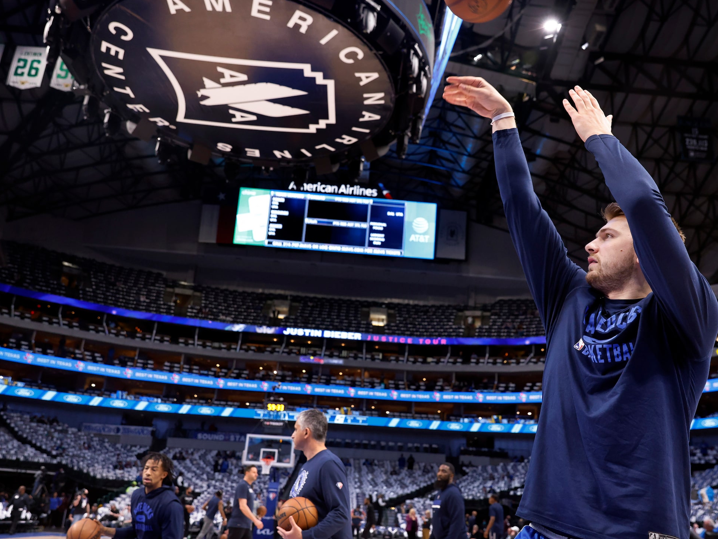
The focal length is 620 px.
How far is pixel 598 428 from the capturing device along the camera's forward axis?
144 centimetres

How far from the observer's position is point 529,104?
2043 cm

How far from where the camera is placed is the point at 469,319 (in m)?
37.9

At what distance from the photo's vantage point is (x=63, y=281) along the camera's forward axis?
1398 inches

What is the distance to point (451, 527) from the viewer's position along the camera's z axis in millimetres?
6565

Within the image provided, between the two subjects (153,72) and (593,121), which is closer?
(593,121)

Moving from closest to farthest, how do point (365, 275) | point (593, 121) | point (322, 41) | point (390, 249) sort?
point (593, 121) → point (322, 41) → point (390, 249) → point (365, 275)

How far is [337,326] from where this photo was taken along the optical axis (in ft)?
122

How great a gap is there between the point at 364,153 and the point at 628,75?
1409cm

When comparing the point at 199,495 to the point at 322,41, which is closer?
the point at 322,41

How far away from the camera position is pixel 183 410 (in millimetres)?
32458

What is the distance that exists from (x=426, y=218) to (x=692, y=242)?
1298 centimetres

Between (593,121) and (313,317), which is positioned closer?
(593,121)

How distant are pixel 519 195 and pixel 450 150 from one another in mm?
28901

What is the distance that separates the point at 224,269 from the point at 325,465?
119 feet

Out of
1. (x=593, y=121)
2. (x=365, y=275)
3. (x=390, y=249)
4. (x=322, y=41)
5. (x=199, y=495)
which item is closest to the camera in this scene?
(x=593, y=121)

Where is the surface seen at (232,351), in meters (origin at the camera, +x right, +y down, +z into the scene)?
(-7.13, 4.63, 36.21)

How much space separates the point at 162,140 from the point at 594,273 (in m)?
8.85

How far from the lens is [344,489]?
421 centimetres

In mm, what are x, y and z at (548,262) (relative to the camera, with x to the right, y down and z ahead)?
(583, -22, 1882)

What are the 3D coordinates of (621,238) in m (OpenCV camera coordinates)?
(0.71, -0.08, 1.65)

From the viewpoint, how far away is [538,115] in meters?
24.1

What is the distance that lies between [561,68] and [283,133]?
1378 centimetres
